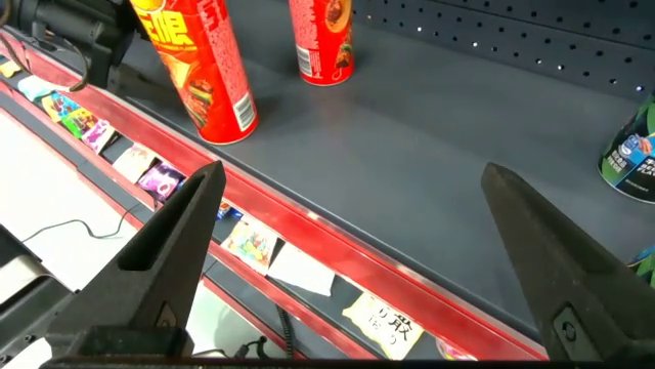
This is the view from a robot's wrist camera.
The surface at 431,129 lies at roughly 0.34 m from the camera.
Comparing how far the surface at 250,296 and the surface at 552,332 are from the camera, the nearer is the surface at 552,332.
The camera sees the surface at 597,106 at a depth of 0.35 m.
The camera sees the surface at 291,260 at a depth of 0.69 m.
